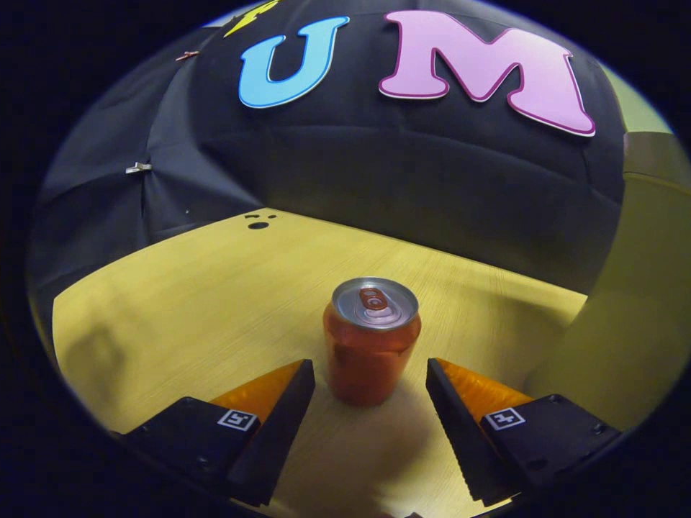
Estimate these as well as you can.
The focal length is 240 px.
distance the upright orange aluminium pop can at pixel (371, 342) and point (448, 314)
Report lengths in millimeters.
The distance of the upright orange aluminium pop can at pixel (371, 342) from point (448, 314) is about 219 millimetres.
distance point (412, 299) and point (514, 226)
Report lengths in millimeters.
The distance of point (412, 299) from point (514, 226) is about 349 millimetres.
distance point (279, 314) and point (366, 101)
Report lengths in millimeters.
The distance of point (279, 314) from point (366, 101) is about 430 millimetres.
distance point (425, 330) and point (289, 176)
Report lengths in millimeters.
The distance of point (425, 330) from point (289, 176) is about 518 millimetres.
